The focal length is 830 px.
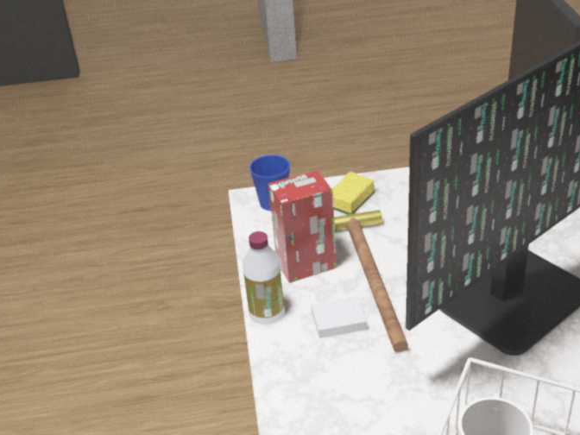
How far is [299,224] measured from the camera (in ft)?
4.426

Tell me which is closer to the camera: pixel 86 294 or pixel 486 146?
pixel 486 146

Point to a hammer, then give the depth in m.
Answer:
(373, 272), 1.384 m

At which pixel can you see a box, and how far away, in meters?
(338, 317), 1.312 meters

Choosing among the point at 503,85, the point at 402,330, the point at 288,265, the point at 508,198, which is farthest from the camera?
the point at 288,265

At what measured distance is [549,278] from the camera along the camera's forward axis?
136.4cm

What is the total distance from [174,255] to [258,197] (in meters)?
1.003

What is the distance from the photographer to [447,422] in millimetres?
1062

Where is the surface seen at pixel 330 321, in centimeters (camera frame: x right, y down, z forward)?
(6.5, 16.4, 130.6)

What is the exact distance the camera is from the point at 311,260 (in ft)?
4.600

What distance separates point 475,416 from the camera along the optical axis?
3.479 feet

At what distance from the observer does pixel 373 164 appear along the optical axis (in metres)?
2.842

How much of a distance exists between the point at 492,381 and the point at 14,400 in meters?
1.353

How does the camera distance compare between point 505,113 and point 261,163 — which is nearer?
point 505,113

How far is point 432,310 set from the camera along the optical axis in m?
1.169

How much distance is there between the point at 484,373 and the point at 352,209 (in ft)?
1.446

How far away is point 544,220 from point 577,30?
1343 mm

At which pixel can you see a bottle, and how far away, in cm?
(262,280), 128.2 cm

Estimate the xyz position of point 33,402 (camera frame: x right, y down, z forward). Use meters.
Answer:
(-0.642, 0.463, 2.097)

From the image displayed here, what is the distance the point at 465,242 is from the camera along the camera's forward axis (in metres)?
1.144

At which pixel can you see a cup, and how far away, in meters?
[267, 170], 1.593 meters
